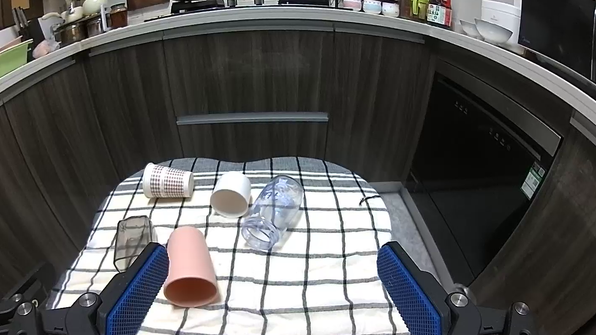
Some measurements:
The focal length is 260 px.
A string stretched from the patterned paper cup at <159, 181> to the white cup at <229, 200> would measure 6.0 inches.
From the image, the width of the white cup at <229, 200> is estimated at 2.5 inches.
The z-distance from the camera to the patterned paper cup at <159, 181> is 18.6 inches.
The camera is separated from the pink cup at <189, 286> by 13.2 inches.
